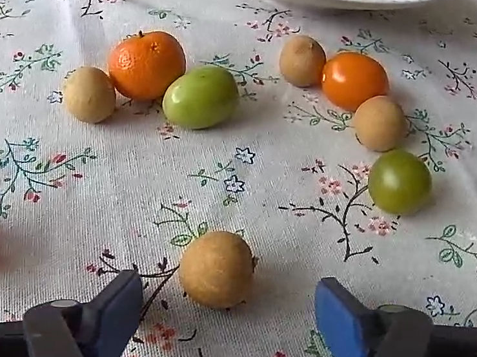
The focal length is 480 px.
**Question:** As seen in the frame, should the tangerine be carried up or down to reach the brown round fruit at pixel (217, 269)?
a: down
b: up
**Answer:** a

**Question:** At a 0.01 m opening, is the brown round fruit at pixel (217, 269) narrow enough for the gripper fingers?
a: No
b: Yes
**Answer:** a

